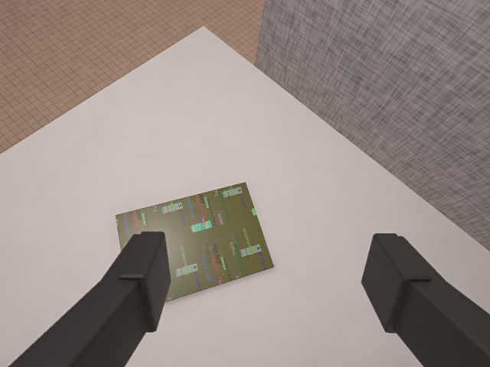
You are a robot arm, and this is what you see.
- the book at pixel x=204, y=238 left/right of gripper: Left.
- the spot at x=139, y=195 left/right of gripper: Left.
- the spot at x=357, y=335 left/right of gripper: Right.
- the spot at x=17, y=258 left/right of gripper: Left.
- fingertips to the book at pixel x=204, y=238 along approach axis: 24.6 cm.
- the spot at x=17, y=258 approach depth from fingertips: 21.8 cm.
